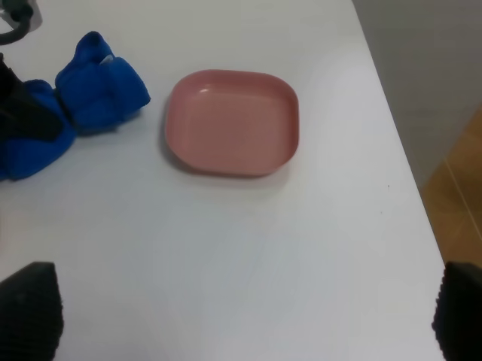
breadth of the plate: 14.6 cm
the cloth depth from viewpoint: 45.0 cm
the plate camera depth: 51.7 cm
